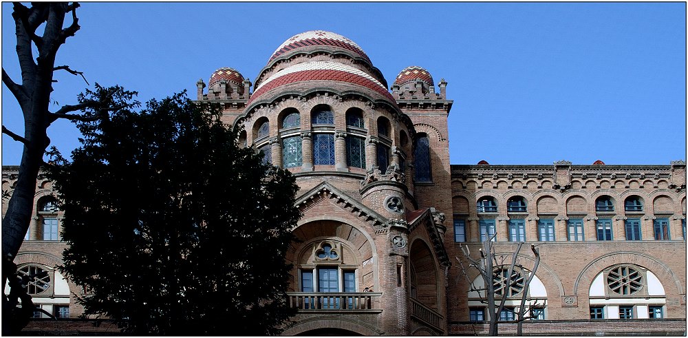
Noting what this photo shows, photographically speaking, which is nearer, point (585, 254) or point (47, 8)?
point (47, 8)

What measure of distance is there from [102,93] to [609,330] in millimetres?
26703

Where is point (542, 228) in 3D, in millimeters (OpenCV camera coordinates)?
(10412, 3140, 48906)

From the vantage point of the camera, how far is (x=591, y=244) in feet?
157

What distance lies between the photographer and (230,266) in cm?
2570

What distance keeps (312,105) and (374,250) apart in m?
8.21

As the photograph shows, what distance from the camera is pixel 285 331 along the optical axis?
34.1 m

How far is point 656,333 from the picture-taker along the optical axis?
42.2m

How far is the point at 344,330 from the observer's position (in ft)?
113

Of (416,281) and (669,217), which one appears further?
(669,217)

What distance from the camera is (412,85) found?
168 ft

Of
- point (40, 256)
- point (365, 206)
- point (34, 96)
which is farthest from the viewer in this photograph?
point (40, 256)

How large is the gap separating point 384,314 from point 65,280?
18246mm

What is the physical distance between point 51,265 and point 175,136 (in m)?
21.0

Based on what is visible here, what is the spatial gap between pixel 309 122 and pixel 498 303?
13632 mm

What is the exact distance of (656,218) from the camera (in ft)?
161

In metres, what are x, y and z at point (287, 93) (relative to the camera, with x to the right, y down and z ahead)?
(-2.49, -3.29, 40.94)

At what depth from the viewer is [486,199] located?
4944cm

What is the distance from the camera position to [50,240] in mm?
46094

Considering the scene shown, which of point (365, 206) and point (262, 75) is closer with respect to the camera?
point (365, 206)

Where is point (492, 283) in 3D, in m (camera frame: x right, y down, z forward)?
(5.61, 4.32, 35.28)

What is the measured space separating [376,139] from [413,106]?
9.29 m

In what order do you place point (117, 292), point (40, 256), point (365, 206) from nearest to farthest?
1. point (117, 292)
2. point (365, 206)
3. point (40, 256)
